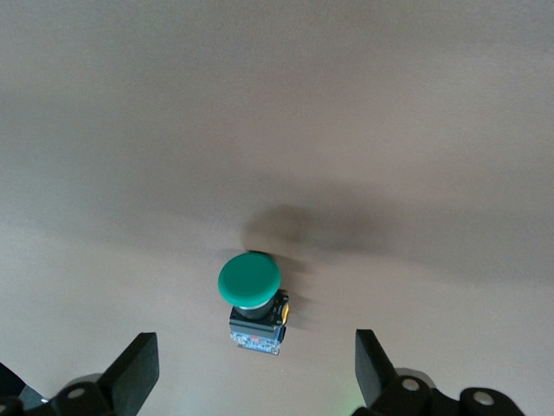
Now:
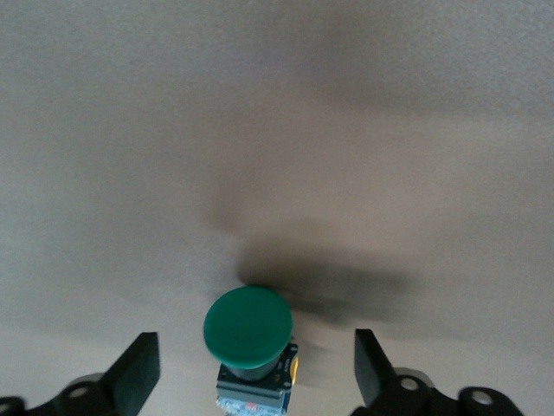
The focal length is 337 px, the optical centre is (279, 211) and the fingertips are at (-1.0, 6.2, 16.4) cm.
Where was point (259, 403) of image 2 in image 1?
[260, 336]
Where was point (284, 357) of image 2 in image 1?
[278, 304]
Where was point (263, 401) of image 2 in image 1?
[263, 334]
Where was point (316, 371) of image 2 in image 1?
[305, 316]
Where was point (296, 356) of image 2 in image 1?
[287, 304]
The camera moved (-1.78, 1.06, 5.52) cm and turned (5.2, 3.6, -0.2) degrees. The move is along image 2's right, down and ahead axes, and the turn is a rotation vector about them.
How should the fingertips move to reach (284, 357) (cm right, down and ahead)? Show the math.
In image 1: (278, 304)
Lens distortion: small
With the camera's turn undone = (278, 304) rotated by (-5.2, -3.6, 0.2) degrees = (256, 338)
Disparity in x = 256 - 284 = -28 px
Pixels from centre = 256 - 279 = -23 px
Depth = (focal length * move right - pixels from centre * move ahead) / disparity = (337 * (-1.78) - (-23) * 5.52) / (-28) = (-599.86 - (-126.96)) / (-28) = -472.9 / (-28) = 16.9 cm
Right of the camera = (x - centre x) * depth / focal length = (284 - 279) * 16.9 / 337 = 0.3 cm
Down from the camera = (y - centre y) * depth / focal length = (357 - 211) * 16.9 / 337 = 7.3 cm
Offset = (right, down, depth) - fingertips = (0.3, 7.3, 16.9) - (-1.0, 6.2, 16.4) = (1.3, 1.1, 0.5) cm
Is that point where the fingertips would close? maybe
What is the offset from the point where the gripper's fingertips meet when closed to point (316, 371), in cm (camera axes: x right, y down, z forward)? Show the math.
In image 1: (305, 316)
Lens distortion: small
With the camera's turn undone = (305, 316) rotated by (-5.2, -3.6, 0.2) degrees = (284, 350)
Disparity in x = 284 - 316 = -32 px
Pixels from centre = 284 - 279 = 5 px
Depth = (focal length * move right - pixels from centre * move ahead) / disparity = (337 * (-1.78) - 5 * 5.52) / (-32) = (-599.86 - 27.6) / (-32) = -627.46 / (-32) = 19.6 cm
Right of the camera = (x - centre x) * depth / focal length = (316 - 279) * 19.6 / 337 = 2.2 cm
Down from the camera = (y - centre y) * depth / focal length = (371 - 211) * 19.6 / 337 = 9.3 cm
Offset = (right, down, depth) - fingertips = (2.2, 9.3, 19.6) - (-1.0, 6.2, 16.4) = (3.2, 3.1, 3.2) cm
Is that point where the fingertips would close? no
